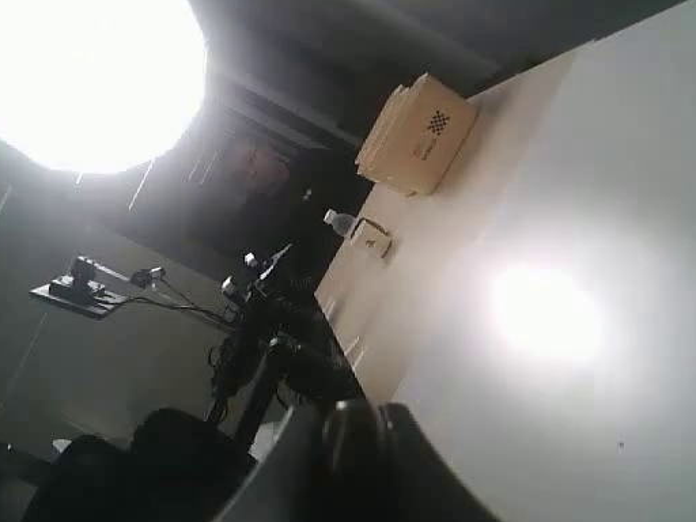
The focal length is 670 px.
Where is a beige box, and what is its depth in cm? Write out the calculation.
Pixel: (424, 121)
Endpoints: (389, 185), (444, 86)
Size in pixels = √((444 - 389)² + (185 - 86)²) = 113 px
Actual size ≈ 27.3 cm
Distance from the camera = focal length × actual size / size in pixels = 670 × 27.3 / 113 = 161.9 cm
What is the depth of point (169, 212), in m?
3.481
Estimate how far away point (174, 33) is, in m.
2.845
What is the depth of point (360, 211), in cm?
264.8
